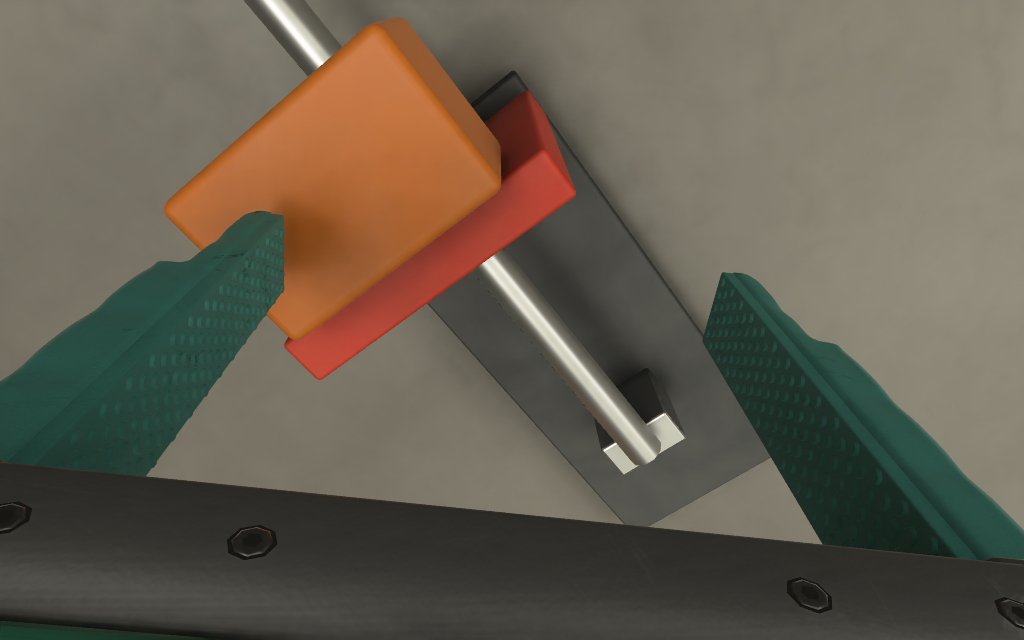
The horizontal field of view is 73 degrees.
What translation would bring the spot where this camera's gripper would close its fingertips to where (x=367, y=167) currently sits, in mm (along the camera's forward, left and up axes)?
(-1, 40, 34)

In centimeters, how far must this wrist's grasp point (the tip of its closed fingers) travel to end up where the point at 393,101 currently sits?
6.1

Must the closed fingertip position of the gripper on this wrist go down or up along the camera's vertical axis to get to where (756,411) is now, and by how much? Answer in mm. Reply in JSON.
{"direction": "down", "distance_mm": 35}

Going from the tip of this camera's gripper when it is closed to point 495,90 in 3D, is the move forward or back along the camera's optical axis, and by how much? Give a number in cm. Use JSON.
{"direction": "forward", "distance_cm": 15.1}

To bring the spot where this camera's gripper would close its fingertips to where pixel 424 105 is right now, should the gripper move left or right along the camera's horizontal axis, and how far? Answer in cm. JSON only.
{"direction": "left", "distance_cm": 2.2}

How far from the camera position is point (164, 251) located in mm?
416

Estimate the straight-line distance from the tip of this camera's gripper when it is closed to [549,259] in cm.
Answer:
19.5

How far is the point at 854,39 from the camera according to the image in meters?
0.372

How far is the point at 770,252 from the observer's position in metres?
0.424

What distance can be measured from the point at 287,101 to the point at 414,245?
55mm

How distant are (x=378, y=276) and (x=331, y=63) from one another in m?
0.065

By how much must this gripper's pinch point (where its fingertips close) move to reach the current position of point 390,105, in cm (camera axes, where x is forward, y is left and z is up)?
(-0.9, 3.2, 5.0)

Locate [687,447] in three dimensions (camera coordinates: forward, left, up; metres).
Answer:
(0.459, -0.116, -0.085)

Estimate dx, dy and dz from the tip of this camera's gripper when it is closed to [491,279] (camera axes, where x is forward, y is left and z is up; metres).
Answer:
(0.124, 0.007, 0.008)

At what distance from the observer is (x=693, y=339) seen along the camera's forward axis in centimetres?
42.4

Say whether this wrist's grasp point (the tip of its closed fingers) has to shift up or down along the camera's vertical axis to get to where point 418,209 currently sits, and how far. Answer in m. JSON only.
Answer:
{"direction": "up", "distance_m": 0.022}

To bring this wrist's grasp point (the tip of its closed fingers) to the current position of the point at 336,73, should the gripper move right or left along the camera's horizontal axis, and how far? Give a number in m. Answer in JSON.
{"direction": "left", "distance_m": 0.047}

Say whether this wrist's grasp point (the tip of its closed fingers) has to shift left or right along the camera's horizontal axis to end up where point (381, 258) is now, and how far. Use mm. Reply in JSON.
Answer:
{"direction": "left", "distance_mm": 39}

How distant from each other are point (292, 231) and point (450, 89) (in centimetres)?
7.2

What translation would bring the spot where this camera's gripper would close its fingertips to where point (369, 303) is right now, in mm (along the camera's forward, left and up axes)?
(40, 48, -6)
